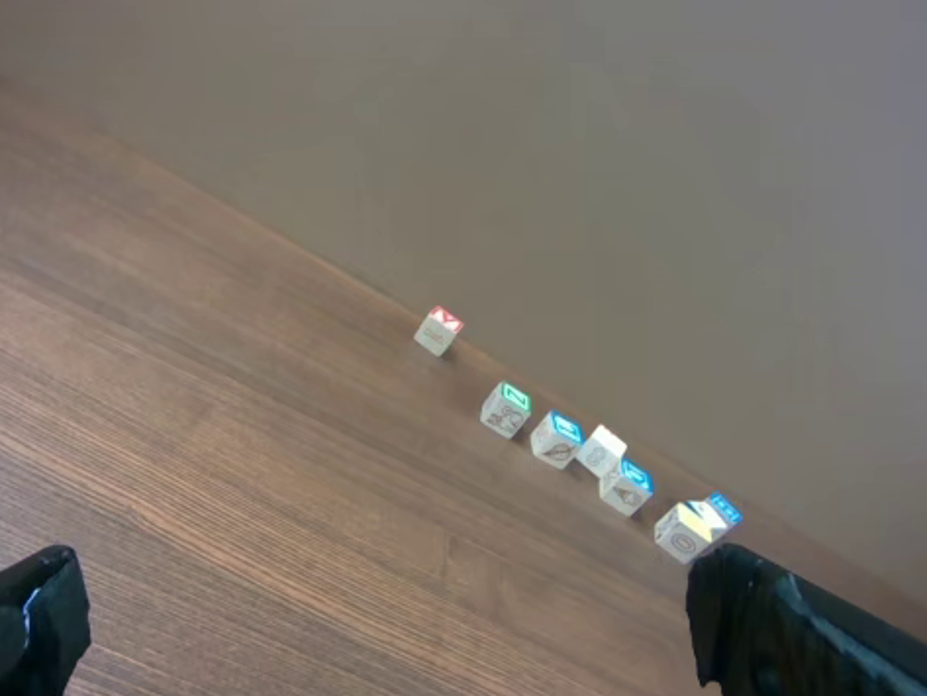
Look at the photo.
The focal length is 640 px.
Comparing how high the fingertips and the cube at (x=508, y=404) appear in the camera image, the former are lower.
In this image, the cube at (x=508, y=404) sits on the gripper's right.
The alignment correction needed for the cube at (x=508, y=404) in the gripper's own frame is 87 mm right and 190 mm down.
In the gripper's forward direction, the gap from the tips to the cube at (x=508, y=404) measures 374 mm.
